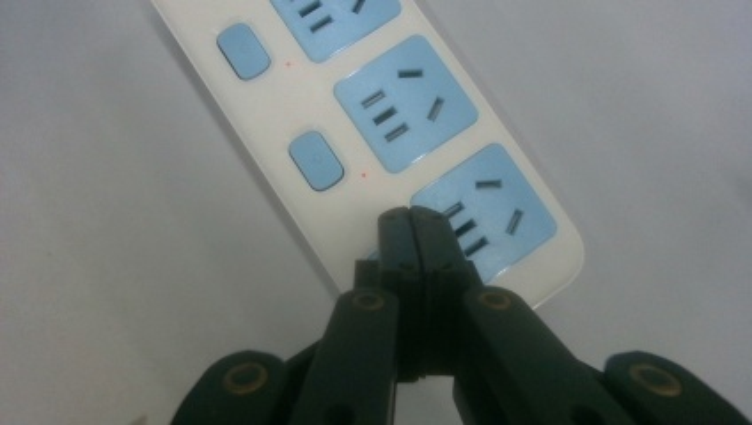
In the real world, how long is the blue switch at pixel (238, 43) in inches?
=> 0.7
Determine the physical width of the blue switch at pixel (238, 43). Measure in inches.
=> 0.4
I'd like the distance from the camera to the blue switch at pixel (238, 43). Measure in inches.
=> 4.8
